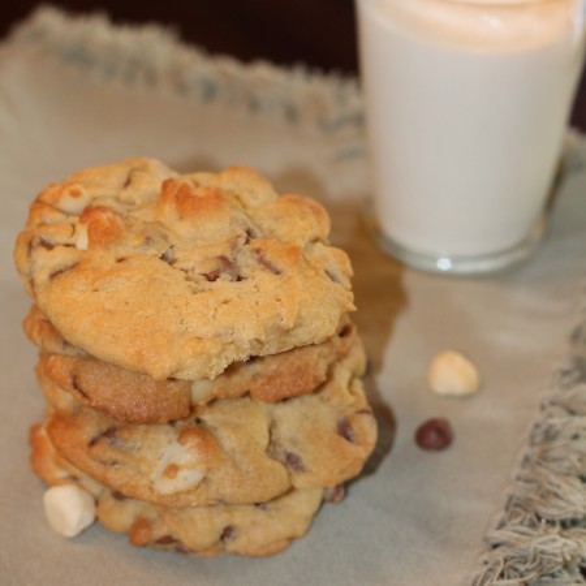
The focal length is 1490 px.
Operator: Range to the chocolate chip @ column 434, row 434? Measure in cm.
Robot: Roughly 42.0 cm.
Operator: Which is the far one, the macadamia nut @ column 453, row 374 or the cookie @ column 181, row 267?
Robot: The macadamia nut.
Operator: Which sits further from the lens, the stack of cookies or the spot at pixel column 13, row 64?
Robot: The spot at pixel column 13, row 64.
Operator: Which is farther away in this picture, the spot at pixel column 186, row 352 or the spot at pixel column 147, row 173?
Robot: The spot at pixel column 147, row 173.
